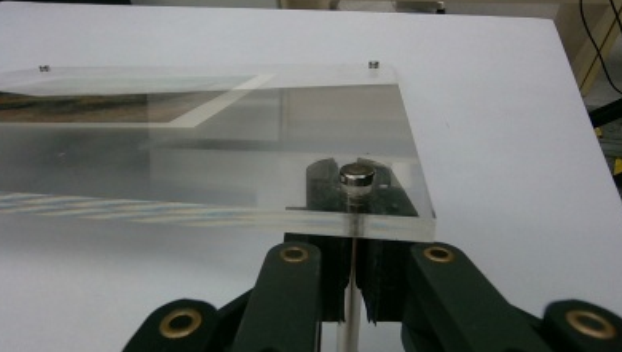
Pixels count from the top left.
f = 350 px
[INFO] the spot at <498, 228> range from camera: 15.7 cm
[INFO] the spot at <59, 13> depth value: 49.9 cm
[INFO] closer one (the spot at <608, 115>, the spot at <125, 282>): the spot at <125, 282>
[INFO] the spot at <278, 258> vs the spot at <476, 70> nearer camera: the spot at <278, 258>
